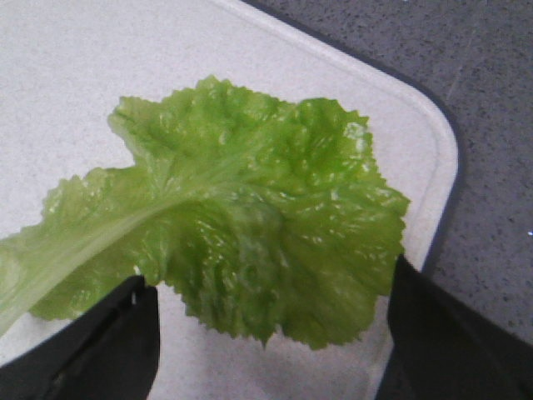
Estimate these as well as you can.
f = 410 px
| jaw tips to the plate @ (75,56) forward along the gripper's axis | 4.3 in |
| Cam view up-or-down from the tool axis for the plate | up |
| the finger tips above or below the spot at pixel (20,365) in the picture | above |
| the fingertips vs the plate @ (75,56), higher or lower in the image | lower |
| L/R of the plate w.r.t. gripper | left |
